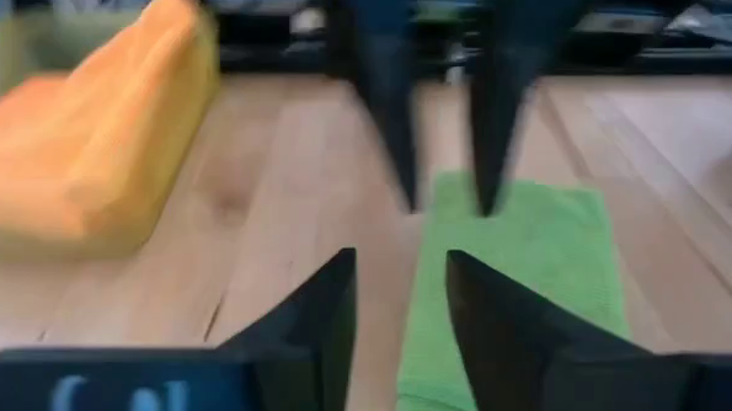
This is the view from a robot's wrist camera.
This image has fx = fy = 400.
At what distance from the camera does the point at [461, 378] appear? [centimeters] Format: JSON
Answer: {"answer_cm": 19.3}
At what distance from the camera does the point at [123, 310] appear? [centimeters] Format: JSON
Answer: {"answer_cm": 21.7}
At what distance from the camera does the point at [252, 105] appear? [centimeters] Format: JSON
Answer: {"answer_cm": 38.0}
